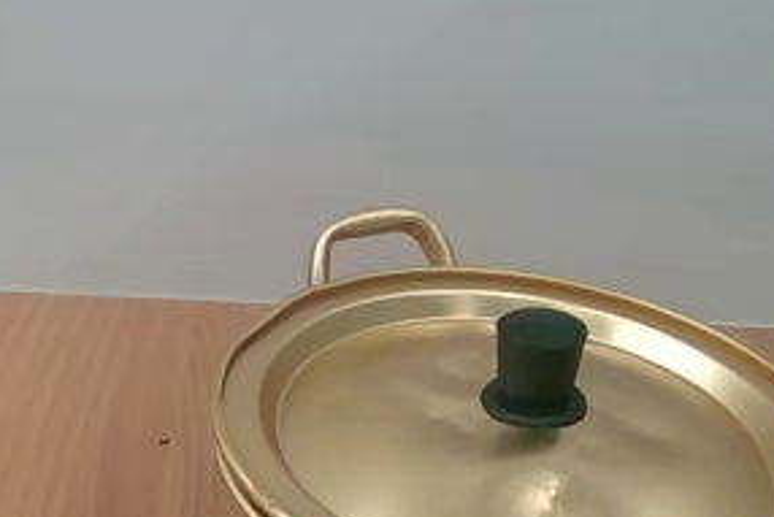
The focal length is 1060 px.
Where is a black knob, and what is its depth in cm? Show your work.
Location: (537, 364)
Endpoints: (532, 429), (536, 307)
Size in the image = √((536 − 532)² + (429 − 307)²) = 122 px
Actual size ≈ 3.2 cm
Distance = focal length × actual size / size in the image = 1060 × 3.2 / 122 = 27.8 cm
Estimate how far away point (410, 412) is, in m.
0.287
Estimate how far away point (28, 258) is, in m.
0.495
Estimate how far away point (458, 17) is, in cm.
42.9
